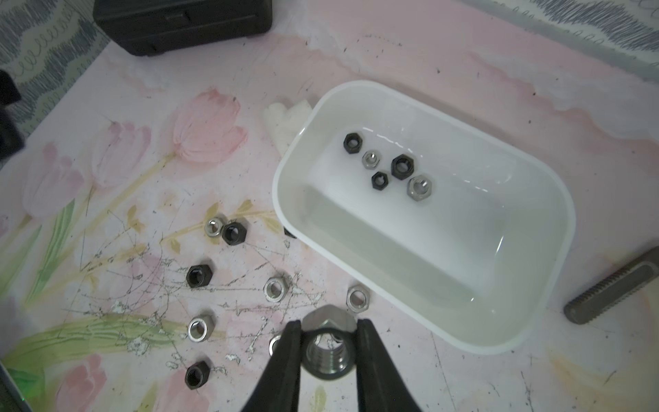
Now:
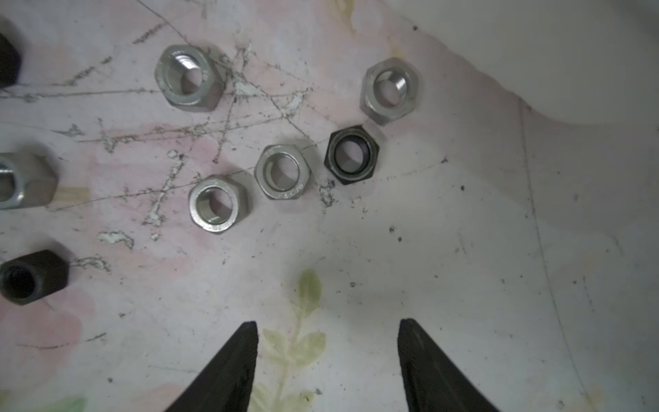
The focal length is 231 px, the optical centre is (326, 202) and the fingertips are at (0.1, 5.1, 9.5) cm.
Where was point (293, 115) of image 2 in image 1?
[317, 303]
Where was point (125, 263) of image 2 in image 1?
[234, 371]
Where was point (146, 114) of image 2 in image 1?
[255, 299]
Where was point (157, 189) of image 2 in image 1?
[254, 334]
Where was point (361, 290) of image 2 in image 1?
[347, 402]
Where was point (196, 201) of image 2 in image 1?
[271, 343]
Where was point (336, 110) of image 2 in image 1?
[335, 302]
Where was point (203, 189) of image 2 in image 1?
[275, 340]
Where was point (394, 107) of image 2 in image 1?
[358, 308]
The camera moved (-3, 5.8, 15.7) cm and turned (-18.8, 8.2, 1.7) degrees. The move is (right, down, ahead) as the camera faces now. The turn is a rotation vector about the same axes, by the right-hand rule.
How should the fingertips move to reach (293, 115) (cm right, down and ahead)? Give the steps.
Same point in image 1: (317, 303)
Lens distortion: small, but non-square pixels can throw off triangulation
Depth ≈ 11.5 cm
Right of the camera ≈ -1.6 cm
Down from the camera ≈ -4.0 cm
Offset = (right, down, depth) − fingertips = (-1.6, -4.0, 11.5) − (0.1, 5.1, 9.5) = (-1.7, -9.1, 2.0) cm
Between the fingers? no
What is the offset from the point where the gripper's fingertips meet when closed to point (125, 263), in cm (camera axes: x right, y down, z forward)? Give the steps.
Same point in image 1: (234, 371)
Lens distortion: small
Without the rotation = (234, 371) rotated by (18.8, -8.2, -1.7) degrees = (216, 283)
Disparity in x = 216 − 125 = 91 px
Pixels from centre = 216 − 326 = -110 px
Depth = (focal length × move right − pixels from centre × move ahead) / disparity = (231 × (-3) − (-110) × 15.7) / 91 = (-693 − (-1727)) / 91 = 1034 / 91 = 11.4 cm
Right of the camera ≈ -9.9 cm
Down from the camera ≈ 2.8 cm
Offset = (right, down, depth) − fingertips = (-9.9, 2.8, 11.4) − (0.1, 5.1, 9.5) = (-10.0, -2.3, 1.9) cm
Between the fingers? no
